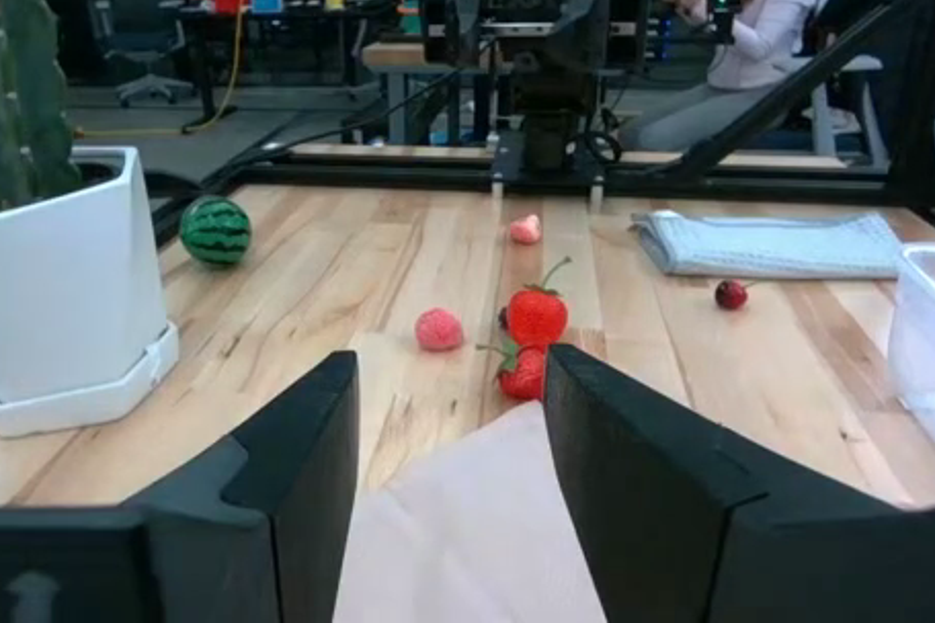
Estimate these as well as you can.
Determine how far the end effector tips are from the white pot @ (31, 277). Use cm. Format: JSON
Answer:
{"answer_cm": 30.5}
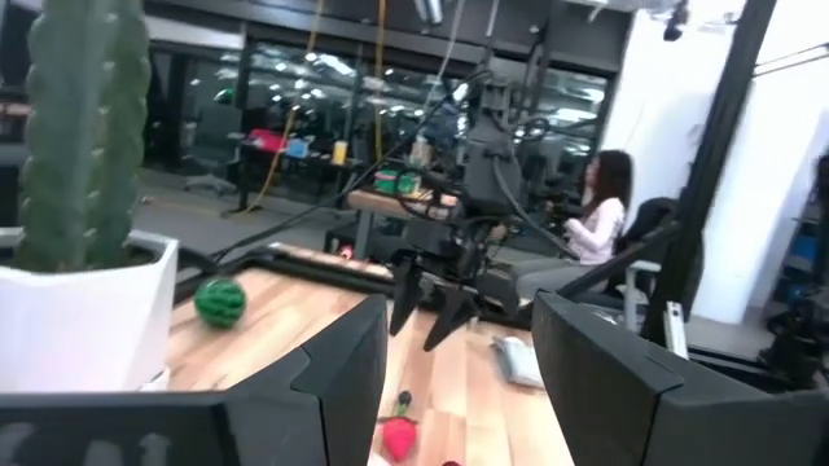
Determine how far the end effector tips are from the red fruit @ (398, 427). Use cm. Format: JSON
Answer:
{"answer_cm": 31.0}
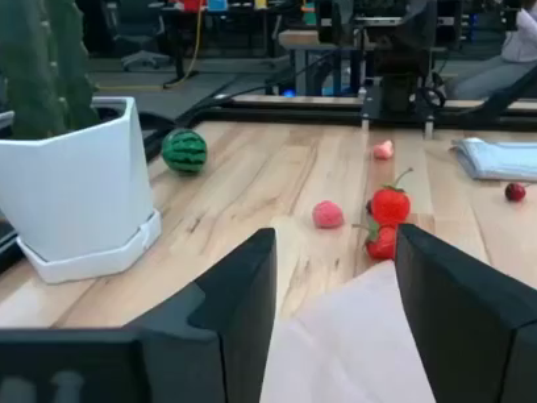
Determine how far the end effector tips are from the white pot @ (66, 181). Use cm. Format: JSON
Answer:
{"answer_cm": 30.5}
